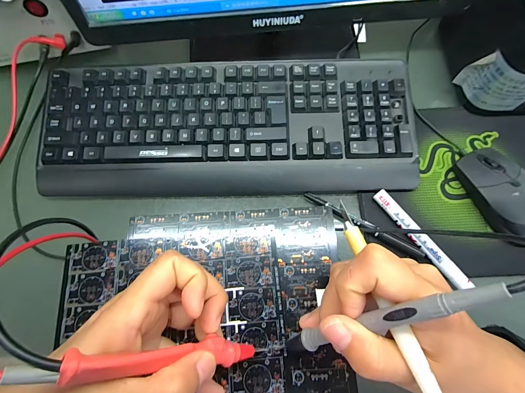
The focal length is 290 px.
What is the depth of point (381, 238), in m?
0.314
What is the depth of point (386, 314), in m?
0.152
